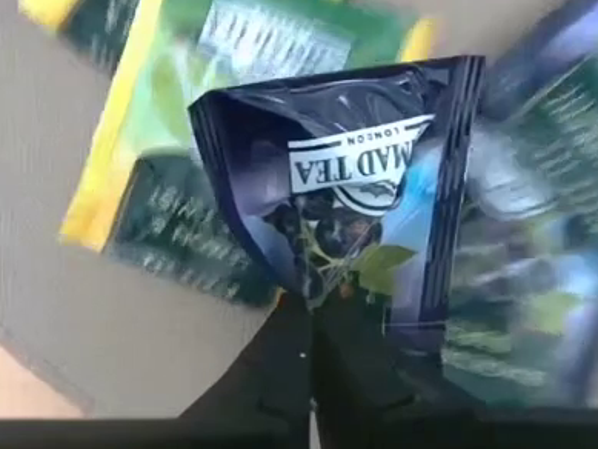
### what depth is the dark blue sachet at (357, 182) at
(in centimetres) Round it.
10cm

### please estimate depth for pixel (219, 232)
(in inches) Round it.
5in

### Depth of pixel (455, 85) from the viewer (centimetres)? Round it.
10cm

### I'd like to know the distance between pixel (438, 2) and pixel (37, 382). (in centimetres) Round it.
14cm

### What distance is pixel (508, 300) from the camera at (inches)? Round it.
5in

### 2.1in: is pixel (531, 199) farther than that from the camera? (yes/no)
yes

